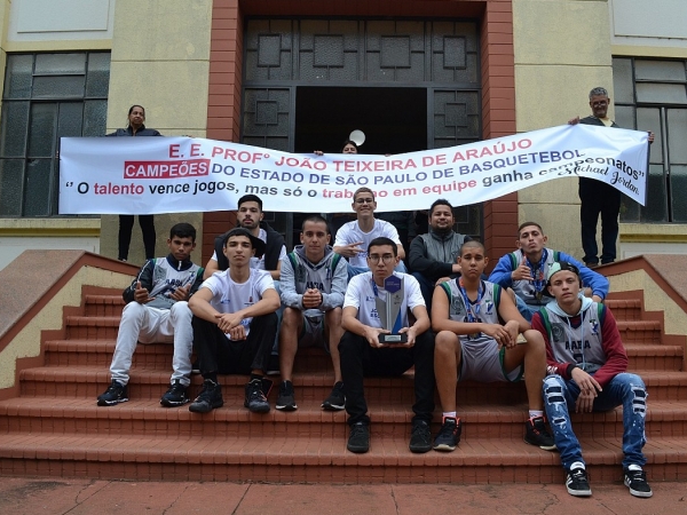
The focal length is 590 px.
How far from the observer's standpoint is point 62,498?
3561mm

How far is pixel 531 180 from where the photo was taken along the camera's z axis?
21.7 ft

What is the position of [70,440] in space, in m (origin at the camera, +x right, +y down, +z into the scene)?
(-1.93, 1.29, 4.25)

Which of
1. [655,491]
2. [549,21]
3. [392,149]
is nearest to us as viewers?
[655,491]

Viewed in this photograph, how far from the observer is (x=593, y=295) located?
4.71 meters

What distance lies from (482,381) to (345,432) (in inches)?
46.0

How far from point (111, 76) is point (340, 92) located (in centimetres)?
398

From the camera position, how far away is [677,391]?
15.5 feet

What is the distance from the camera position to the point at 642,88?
8521 mm

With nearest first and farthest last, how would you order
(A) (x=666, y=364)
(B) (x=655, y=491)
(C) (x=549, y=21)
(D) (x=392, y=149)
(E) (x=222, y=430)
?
(B) (x=655, y=491)
(E) (x=222, y=430)
(A) (x=666, y=364)
(C) (x=549, y=21)
(D) (x=392, y=149)

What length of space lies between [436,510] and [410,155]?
449 centimetres

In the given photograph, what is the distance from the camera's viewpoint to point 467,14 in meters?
8.22

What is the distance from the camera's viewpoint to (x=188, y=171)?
22.7ft

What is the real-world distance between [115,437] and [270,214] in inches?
174

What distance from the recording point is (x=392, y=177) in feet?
22.6

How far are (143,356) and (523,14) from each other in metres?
6.46

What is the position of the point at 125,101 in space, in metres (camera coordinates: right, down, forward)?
(-2.84, -2.04, 7.81)

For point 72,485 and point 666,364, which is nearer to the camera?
point 72,485

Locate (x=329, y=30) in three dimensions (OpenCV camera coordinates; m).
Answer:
(-0.20, -3.20, 8.35)

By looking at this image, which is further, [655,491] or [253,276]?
[253,276]

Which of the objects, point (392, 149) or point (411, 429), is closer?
point (411, 429)

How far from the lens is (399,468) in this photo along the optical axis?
3832 mm

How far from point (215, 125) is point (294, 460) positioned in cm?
510
